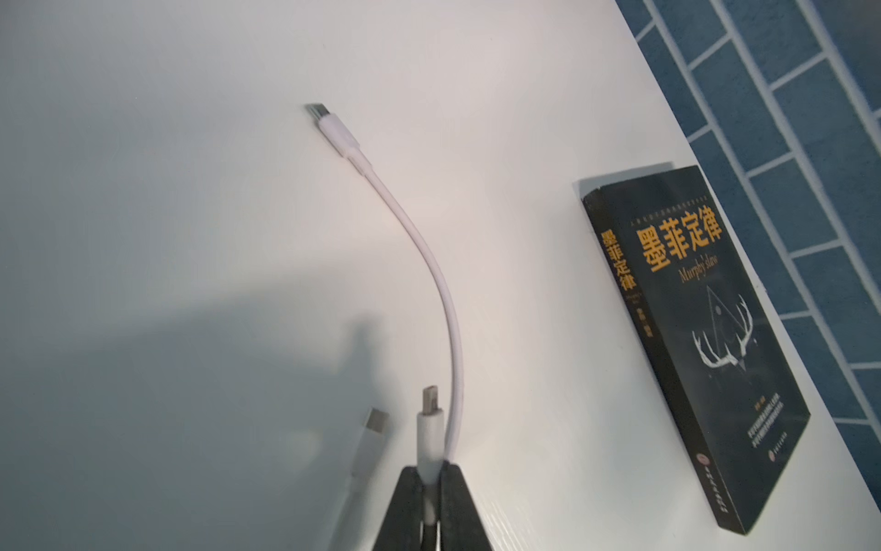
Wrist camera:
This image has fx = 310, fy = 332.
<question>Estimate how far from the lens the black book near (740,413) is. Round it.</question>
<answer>about 20 cm</answer>
